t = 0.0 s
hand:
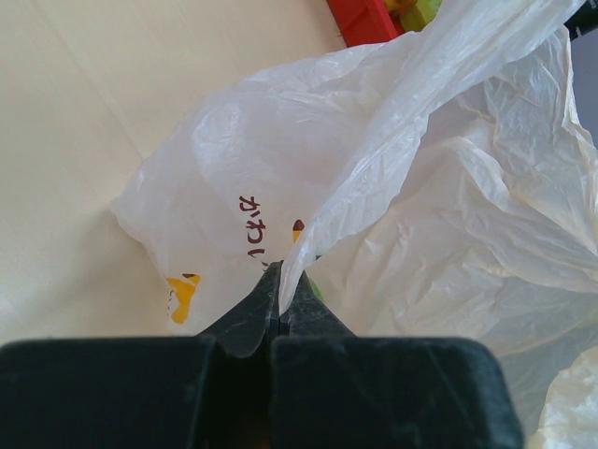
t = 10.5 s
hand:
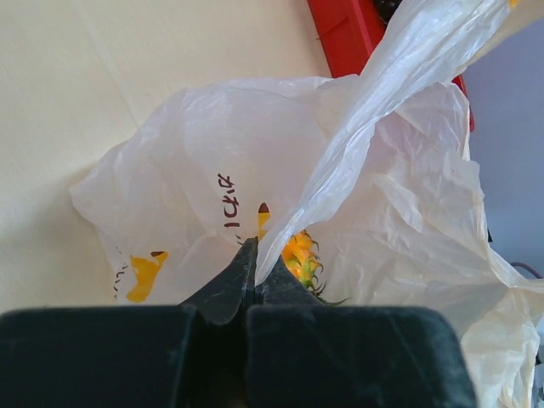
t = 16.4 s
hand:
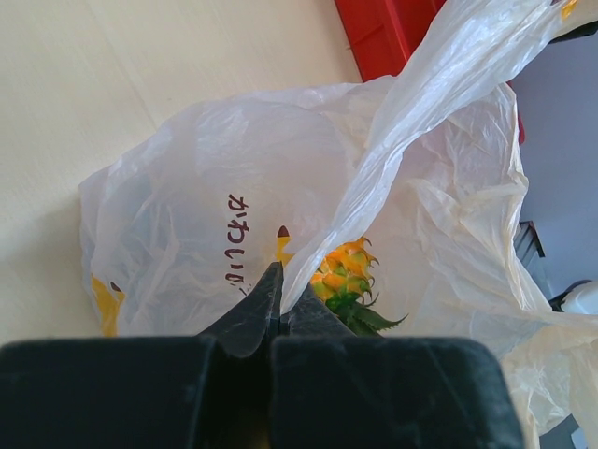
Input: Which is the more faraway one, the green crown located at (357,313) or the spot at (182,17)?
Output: The spot at (182,17).
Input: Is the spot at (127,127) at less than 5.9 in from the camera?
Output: No.
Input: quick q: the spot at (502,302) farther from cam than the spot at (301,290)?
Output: Yes.
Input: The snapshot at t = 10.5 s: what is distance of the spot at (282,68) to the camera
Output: About 16.7 in.
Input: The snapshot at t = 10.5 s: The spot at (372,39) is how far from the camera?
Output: About 22.2 in.
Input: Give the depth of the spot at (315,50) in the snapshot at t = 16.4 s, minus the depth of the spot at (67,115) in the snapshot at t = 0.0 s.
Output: 5.6 in.
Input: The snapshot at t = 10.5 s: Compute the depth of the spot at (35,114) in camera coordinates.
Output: About 9.9 in.
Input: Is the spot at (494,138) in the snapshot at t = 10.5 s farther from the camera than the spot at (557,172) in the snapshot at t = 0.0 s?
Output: Yes.
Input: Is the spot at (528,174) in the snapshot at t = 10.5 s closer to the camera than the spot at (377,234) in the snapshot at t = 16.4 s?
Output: No.
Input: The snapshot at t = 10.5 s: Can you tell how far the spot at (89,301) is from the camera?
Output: About 10.3 in.
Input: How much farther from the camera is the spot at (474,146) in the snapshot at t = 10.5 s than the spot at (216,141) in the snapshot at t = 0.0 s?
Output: 19.8 in.
